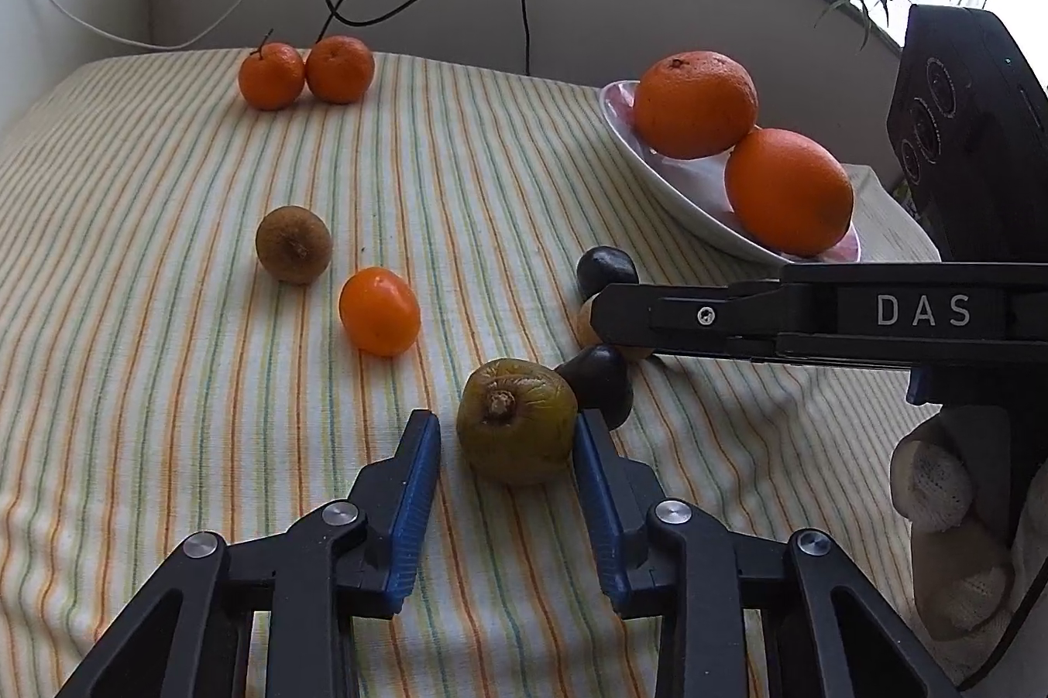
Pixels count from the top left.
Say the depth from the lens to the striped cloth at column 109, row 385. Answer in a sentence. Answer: The camera is separated from the striped cloth at column 109, row 385 by 10.3 centimetres.
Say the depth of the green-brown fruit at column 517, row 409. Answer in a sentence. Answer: The camera is separated from the green-brown fruit at column 517, row 409 by 10.7 centimetres.
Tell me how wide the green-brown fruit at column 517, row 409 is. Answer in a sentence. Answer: The green-brown fruit at column 517, row 409 is roughly 2.8 centimetres across.
